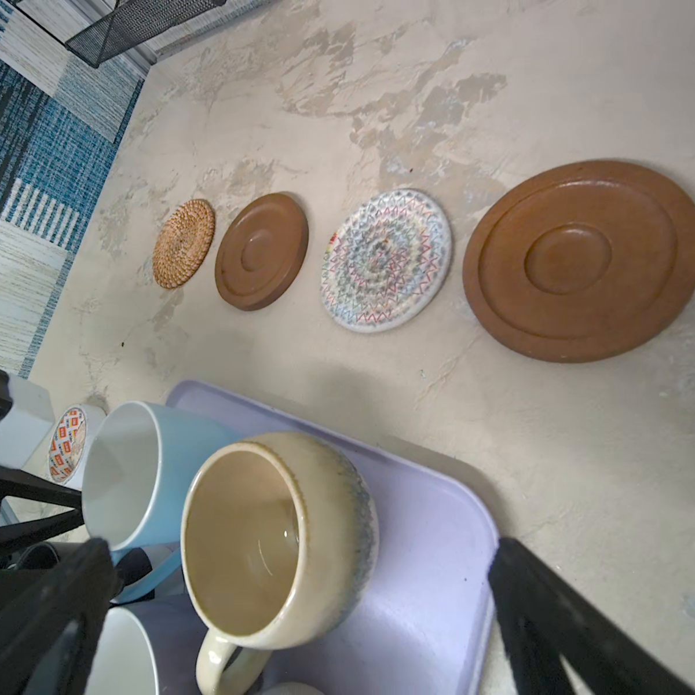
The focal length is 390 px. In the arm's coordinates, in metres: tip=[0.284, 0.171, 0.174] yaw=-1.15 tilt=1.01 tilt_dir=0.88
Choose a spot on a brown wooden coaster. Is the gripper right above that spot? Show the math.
Brown wooden coaster: pixel (584, 262)
Where the gripper would land: (471, 544)
Gap right in the image ≈ 0.082 m
Gap up in the image ≈ 0.134 m
Image right, in the arm's axes = (cos(yaw), sin(yaw)) = (cos(-1.15), sin(-1.15)) = (0.408, -0.913)
Image up, in the arm's axes = (-sin(yaw), cos(yaw)) = (0.913, 0.408)
Move = gap right × image right + gap up × image up = 0.082 × (0.408, -0.913) + 0.134 × (0.913, 0.408) = (0.156, -0.020) m
Target = tip + move = (0.284, 0.171) + (0.156, -0.020) = (0.440, 0.151) m
Length of the move = √(0.156² + (-0.020)²) = 0.157 m
Lined up (within 0.02 m)? 0.157 ≥ 0.02, so no
